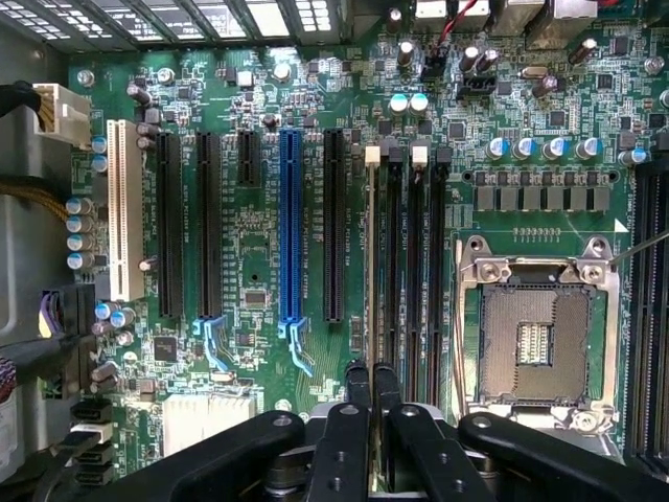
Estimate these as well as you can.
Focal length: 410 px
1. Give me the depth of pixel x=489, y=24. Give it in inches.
7.2 inches
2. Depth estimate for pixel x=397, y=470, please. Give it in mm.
97 millimeters
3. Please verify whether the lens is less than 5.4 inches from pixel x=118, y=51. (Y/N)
N
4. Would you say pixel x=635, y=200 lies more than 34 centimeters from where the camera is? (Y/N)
N
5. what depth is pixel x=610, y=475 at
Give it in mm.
79 millimeters
